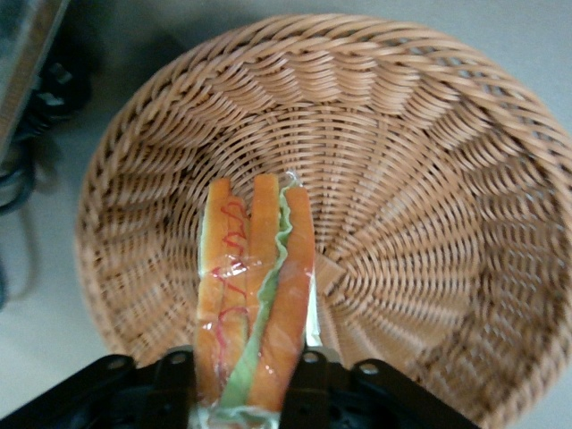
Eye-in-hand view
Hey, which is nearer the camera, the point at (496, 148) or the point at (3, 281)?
the point at (496, 148)
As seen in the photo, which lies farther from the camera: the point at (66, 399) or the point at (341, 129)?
the point at (341, 129)
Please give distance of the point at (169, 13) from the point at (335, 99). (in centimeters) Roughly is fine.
roughly 11cm
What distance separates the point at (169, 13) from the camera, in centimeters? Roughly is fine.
roughly 21cm
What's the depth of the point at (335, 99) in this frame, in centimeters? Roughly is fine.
roughly 20cm
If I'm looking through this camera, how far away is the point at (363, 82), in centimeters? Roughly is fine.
roughly 18cm
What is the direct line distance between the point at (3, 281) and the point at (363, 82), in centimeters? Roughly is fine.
roughly 33cm
